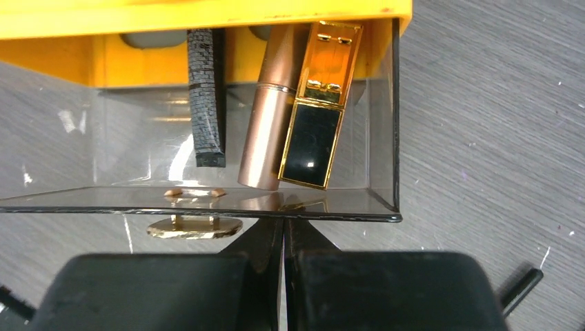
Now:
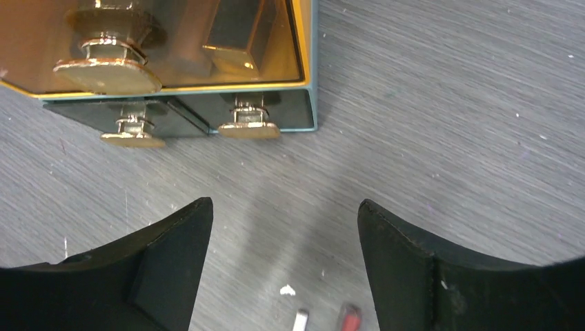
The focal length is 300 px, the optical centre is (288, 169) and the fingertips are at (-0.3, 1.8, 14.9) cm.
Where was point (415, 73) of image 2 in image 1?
[460, 38]
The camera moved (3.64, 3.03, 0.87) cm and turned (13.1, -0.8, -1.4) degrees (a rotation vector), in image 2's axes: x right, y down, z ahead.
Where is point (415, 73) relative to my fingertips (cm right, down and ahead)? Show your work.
Same point in image 1: (460, 38)
Lens distortion: small
Corrected for the turn = (460, 38) rotated by (-13.1, 0.8, 1.4) degrees = (456, 117)
Parallax in y = 117 − 73 = 44 px
Pixels from centre = 117 − 169 = -52 px
Depth = (focal length × move down − pixels from centre × move ahead) / parallax = (300 × 3.03 − (-52) × 0.87) / 44 = (909 − (-45.24)) / 44 = 954.24 / 44 = 21.7 cm
Right of the camera = (x − centre x) × depth / focal length = (415 − 288) × 21.7 / 300 = 9.2 cm
Down from the camera = (y − centre y) × depth / focal length = (73 − 169) × 21.7 / 300 = -6.9 cm
From the fingertips = (right, down, depth) − fingertips = (9.2, -6.9, 21.7) − (-0.3, 1.8, 14.9) = (9.5, -8.7, 6.8) cm
Between the fingers? no
